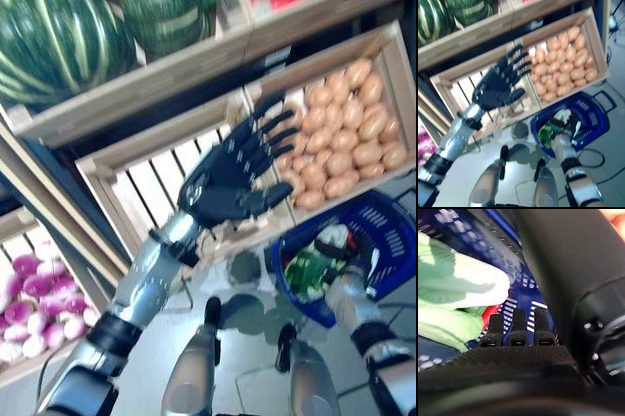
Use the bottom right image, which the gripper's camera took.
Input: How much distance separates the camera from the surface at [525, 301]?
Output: Roughly 0.512 m.
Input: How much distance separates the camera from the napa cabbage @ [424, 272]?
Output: Roughly 0.311 m.
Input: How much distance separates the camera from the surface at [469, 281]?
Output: Roughly 0.379 m.
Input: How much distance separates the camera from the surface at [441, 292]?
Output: Roughly 0.385 m.
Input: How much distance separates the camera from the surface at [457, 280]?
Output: Roughly 0.359 m.
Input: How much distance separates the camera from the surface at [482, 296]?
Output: Roughly 0.441 m.
